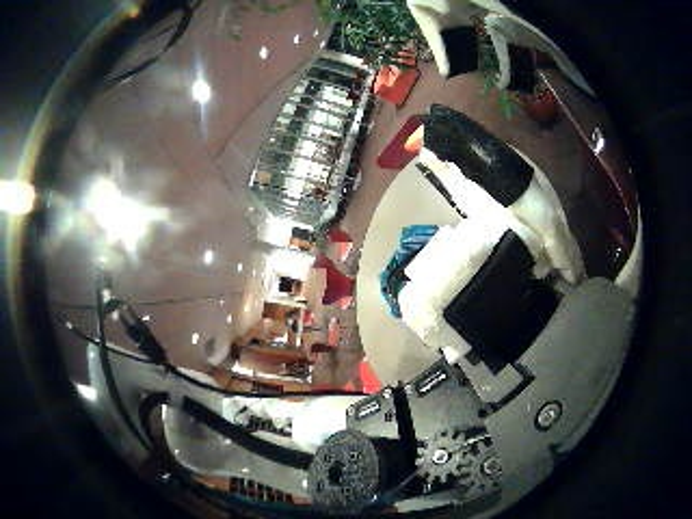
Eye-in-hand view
The surface at column 251, row 362 vs the surface at column 232, row 135: is the first one farther from the camera?
Yep.
Depth to the surface at column 232, row 364, please.
About 12.2 feet.
Now determine: the surface at column 243, row 232 or the surface at column 353, row 366, which is farther from the camera?
The surface at column 243, row 232.
Estimate the camera's range to the surface at column 213, row 310.
About 10.0 feet.
please estimate depth for the surface at column 213, row 161
About 6.7 feet.
Say how far the surface at column 353, row 366 is from the surface at column 213, row 310.
About 10.8 feet.
